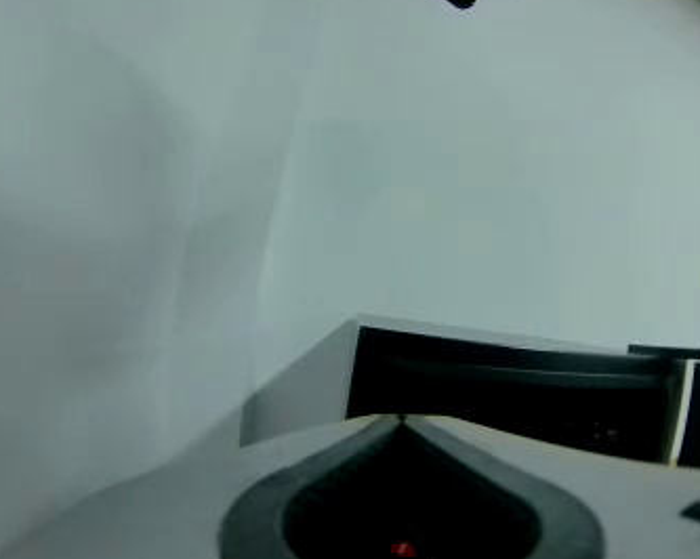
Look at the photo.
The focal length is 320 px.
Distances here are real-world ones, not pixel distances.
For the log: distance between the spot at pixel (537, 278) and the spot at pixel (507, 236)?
4.3 in
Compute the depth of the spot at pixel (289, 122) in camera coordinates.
20.8 in
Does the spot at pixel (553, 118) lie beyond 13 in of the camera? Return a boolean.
True
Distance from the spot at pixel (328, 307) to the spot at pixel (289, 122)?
13.3 in
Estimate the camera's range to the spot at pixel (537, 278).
22.8 in
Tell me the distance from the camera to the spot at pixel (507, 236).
22.7 in
